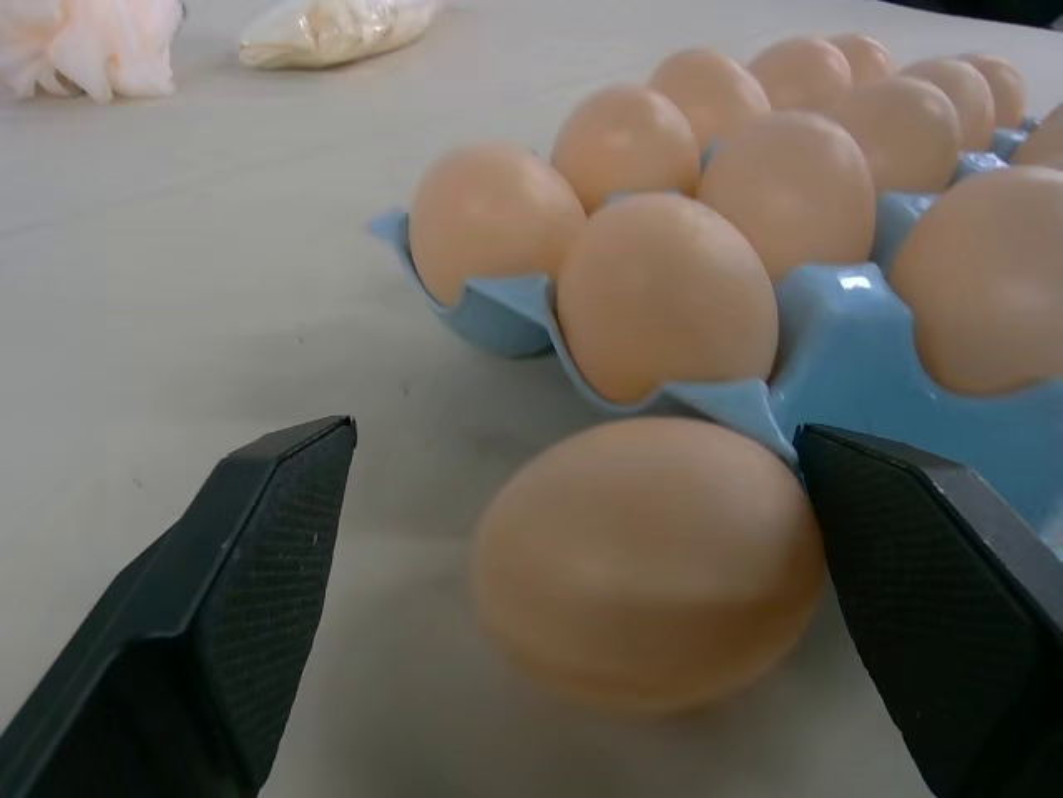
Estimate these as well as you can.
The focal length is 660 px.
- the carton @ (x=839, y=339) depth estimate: 12.0 centimetres
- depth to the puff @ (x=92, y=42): 30.7 centimetres
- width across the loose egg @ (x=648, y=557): 4.8 centimetres
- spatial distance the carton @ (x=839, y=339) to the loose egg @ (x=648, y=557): 6.5 centimetres
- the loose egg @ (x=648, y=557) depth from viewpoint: 8.1 centimetres
